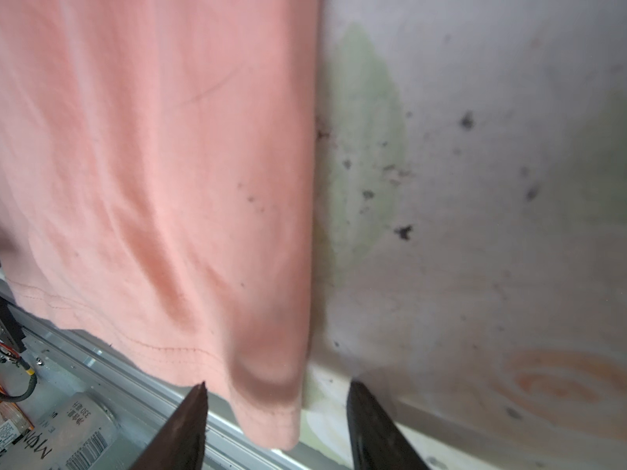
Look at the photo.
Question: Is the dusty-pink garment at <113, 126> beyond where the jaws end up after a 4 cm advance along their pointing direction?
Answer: Nope.

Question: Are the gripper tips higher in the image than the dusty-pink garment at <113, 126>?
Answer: Nope.

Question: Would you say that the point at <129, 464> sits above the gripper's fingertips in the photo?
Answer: Nope.

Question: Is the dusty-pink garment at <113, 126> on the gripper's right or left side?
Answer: Left.

